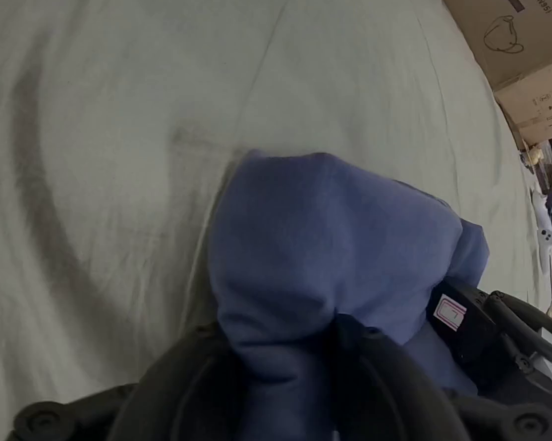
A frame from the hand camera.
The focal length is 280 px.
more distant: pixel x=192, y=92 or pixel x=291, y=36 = pixel x=291, y=36
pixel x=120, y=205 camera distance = 96 mm
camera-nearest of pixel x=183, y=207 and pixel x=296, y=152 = pixel x=183, y=207
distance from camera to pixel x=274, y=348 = 92 mm
